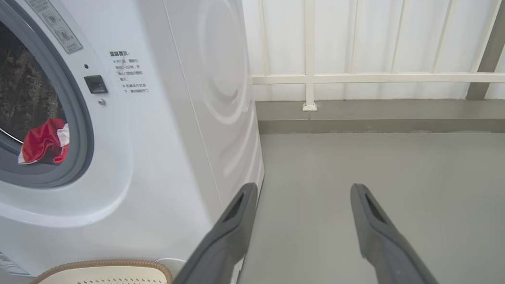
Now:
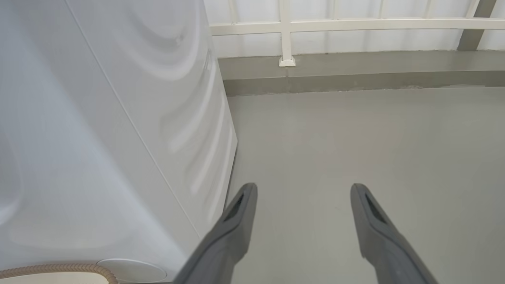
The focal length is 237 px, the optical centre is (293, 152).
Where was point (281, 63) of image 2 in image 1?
[304, 108]
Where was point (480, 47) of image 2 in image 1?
[487, 97]
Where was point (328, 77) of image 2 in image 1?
[345, 121]
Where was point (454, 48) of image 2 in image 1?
[463, 97]
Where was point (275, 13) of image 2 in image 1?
[301, 67]
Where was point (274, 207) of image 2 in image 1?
[294, 231]
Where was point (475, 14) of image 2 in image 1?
[478, 70]
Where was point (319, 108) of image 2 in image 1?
[337, 147]
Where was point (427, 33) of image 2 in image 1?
[436, 84]
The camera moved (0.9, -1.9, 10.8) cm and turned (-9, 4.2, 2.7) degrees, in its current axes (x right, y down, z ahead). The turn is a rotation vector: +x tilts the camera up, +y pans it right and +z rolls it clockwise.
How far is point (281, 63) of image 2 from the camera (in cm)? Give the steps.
Same point in image 1: (304, 108)
Lens distortion: small
Corrected for the turn = (304, 108) rotated by (9, -4.2, -2.7) degrees = (284, 68)
Shift in y = 68 - 63 = 5 px, too small to triangulate
Depth by eye ≈ 98.3 cm
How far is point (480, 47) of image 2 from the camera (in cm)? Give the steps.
Same point in image 1: (487, 97)
Lens distortion: too large to triangulate
Depth by eye ≈ 109.8 cm
